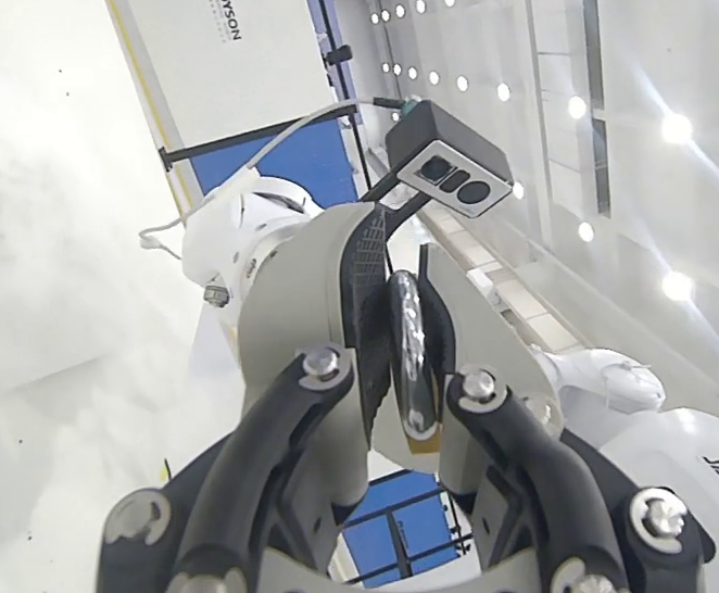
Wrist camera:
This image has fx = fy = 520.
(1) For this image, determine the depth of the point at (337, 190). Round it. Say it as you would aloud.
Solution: three hundred thirty-nine centimetres
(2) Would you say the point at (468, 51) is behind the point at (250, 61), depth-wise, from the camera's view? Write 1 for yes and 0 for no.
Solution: 1
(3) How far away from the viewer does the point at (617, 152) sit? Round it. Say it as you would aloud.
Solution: four hundred seventy-five centimetres
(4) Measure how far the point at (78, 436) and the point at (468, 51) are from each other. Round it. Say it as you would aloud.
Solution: six hundred ninety-seven centimetres
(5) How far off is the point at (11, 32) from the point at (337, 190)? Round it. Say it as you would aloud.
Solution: three hundred six centimetres
